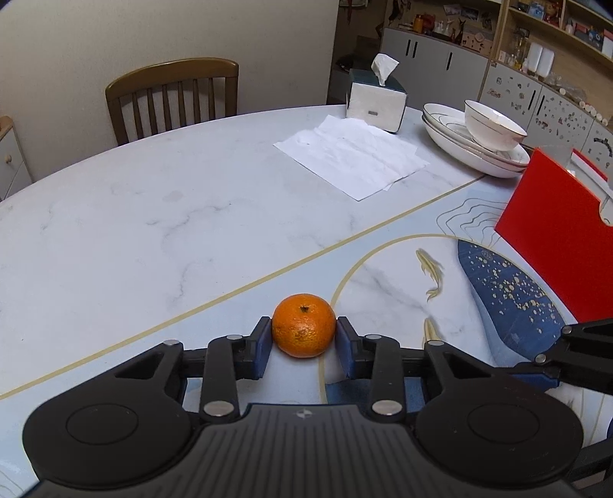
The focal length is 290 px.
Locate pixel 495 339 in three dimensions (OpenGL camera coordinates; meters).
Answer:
(0.146, -0.064, -0.177)

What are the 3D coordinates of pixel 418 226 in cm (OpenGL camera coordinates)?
(10.9, 2.7, -25.7)

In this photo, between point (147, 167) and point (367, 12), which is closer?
point (147, 167)

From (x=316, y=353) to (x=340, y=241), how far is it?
11.1cm

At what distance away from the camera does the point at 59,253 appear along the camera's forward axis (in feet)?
0.632

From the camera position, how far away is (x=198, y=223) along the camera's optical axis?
23.3cm

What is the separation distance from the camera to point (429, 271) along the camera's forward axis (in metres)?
0.219

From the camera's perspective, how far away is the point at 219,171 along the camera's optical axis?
0.954ft

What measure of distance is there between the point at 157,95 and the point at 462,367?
106.7cm

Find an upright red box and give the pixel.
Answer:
(559,245)

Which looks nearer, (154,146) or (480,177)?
(154,146)

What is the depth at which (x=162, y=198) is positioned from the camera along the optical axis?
252 mm

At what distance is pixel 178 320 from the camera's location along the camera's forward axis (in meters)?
0.170

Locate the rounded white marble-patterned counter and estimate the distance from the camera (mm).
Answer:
[160, 214], 236 mm

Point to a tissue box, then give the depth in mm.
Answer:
(376,104), 384 mm

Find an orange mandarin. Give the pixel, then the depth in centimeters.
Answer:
(304, 325), 14.0 centimeters

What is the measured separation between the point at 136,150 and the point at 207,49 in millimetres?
742

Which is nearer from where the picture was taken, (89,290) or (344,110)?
(89,290)

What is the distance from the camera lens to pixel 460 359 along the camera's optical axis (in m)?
0.081

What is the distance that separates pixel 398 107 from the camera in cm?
38.0

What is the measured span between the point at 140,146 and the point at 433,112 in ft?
1.494
